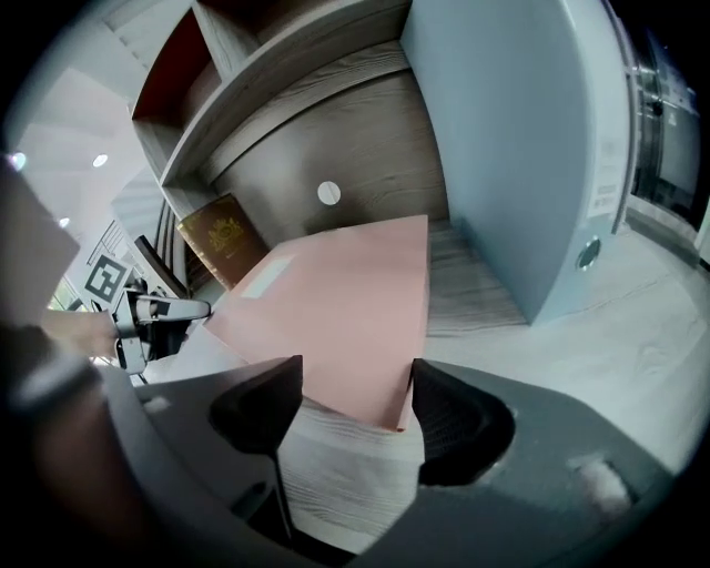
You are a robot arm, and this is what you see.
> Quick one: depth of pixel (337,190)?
31.9 centimetres.
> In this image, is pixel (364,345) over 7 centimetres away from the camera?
Yes.
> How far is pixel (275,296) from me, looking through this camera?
15.4 centimetres.
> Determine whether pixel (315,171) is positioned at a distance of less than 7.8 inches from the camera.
No.
